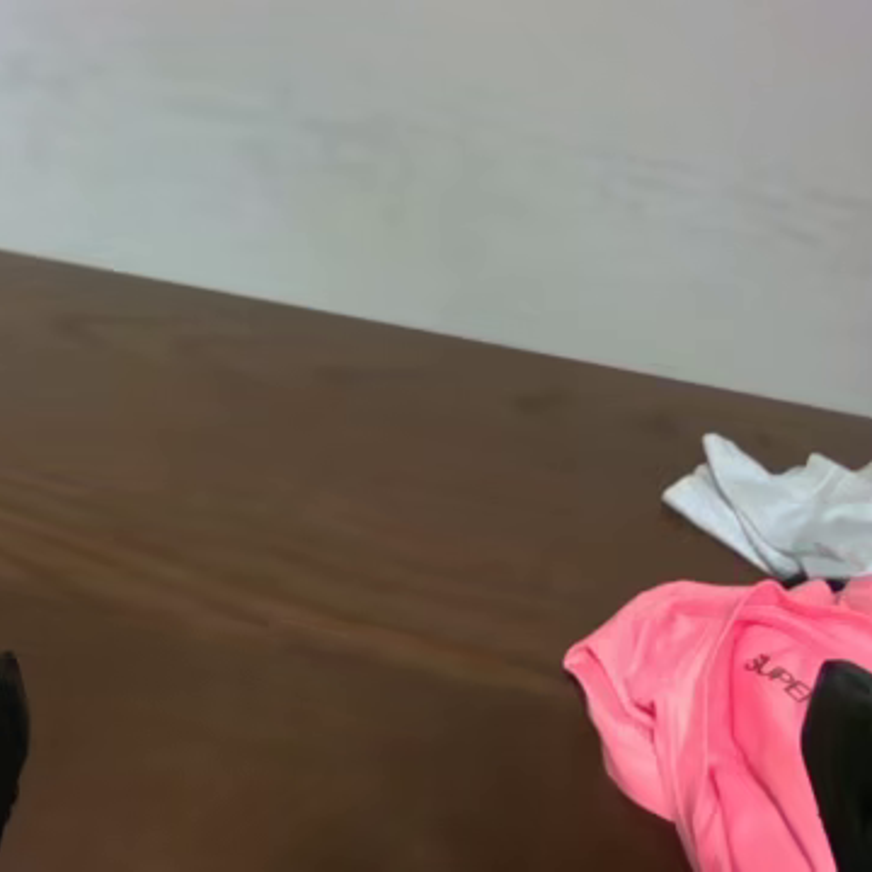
### Does a leftward translation of the gripper move it toward the pink cloth near (696, 669)?
No

### Would you say the white cloth near (824, 521) is to the right of my fingertips?
Yes

### From the white cloth near (824, 521), which vertical direction in the image leads to the pink cloth near (696, 669)? Say up or down.
Down

### Is a 3 in forward movement of the gripper going to overshoot the pink cloth near (696, 669) with the fingertips?
No

